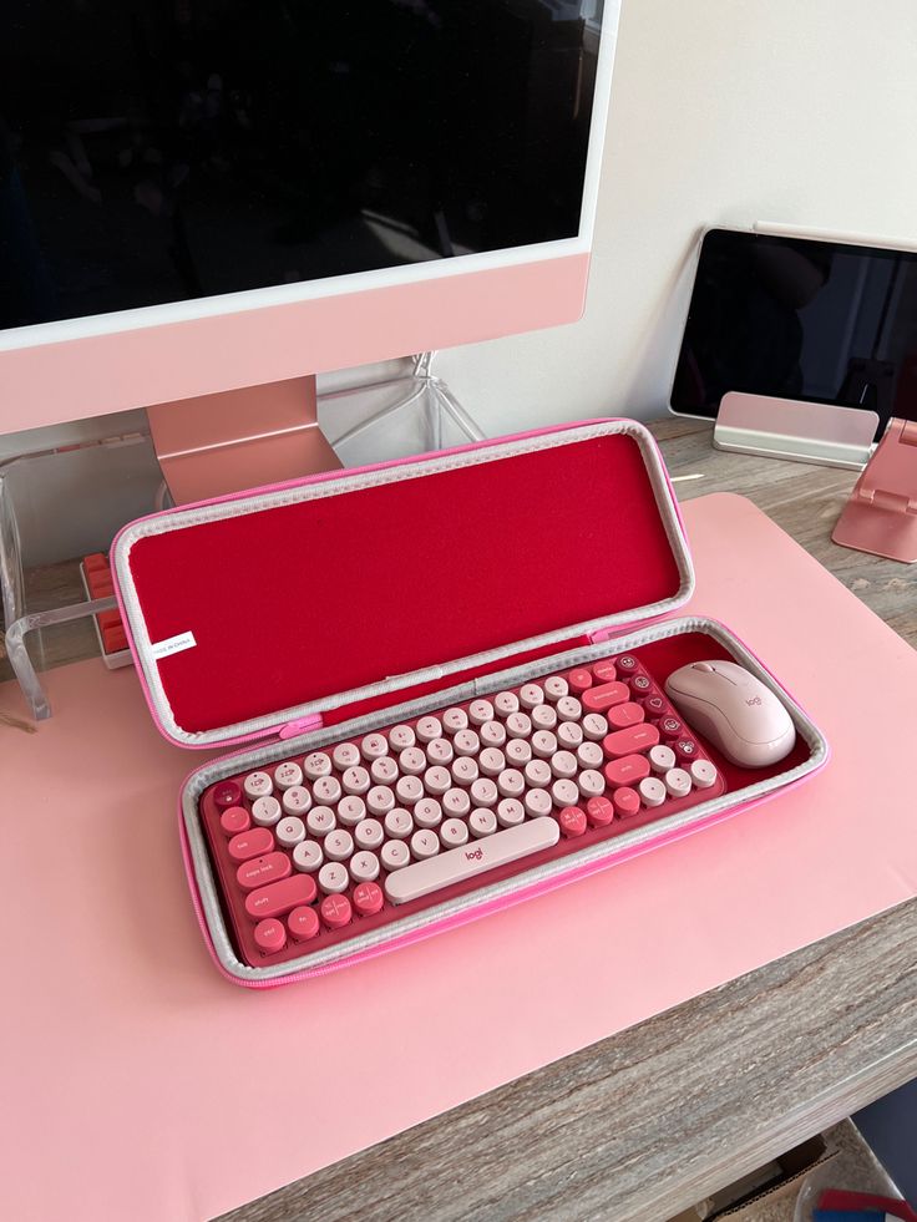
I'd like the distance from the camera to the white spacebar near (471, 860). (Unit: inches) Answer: Around 33.7 in
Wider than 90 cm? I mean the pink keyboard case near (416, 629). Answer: Nope
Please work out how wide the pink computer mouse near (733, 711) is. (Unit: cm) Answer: Around 5.1 cm
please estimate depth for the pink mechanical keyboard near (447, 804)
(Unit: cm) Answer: Around 88.1 cm
